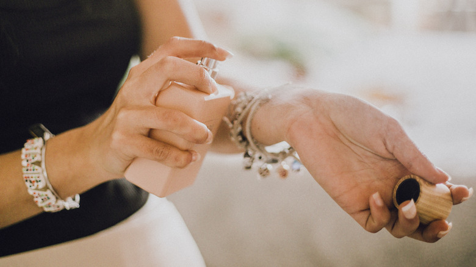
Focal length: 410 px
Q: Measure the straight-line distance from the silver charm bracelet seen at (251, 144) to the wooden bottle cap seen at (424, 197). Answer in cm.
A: 15 cm
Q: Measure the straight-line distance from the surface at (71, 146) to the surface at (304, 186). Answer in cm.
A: 26 cm
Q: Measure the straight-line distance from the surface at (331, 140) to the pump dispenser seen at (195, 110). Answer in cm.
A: 10 cm
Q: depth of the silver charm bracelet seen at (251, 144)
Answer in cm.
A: 35 cm
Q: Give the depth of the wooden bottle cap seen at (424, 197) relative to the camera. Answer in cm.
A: 26 cm
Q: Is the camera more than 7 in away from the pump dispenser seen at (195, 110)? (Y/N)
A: Y
